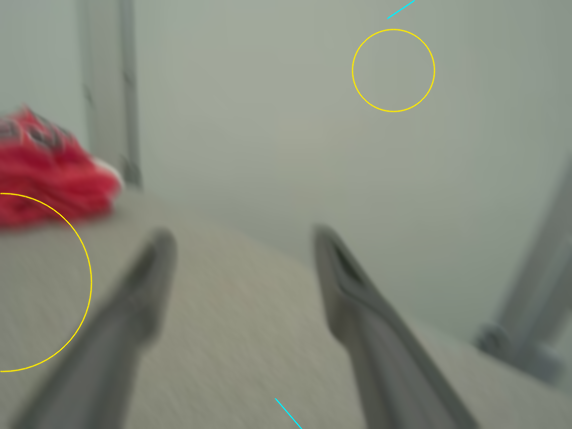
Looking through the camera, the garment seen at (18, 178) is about 37.0 centimetres away.
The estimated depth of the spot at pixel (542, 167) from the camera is 48.4 centimetres.
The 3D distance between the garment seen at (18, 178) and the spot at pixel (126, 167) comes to 70.7 centimetres.
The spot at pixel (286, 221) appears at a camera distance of 73.9 centimetres.
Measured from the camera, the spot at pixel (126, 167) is 104.4 centimetres away.
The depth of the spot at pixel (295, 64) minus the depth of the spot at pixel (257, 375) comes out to 40.4 centimetres.
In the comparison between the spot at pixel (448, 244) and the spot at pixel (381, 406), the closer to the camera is the spot at pixel (381, 406).
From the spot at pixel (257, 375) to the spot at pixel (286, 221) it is 51.3 centimetres.
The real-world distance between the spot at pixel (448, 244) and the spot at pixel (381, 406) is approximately 55.4 centimetres.
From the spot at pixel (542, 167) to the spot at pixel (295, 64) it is 40.0 centimetres.
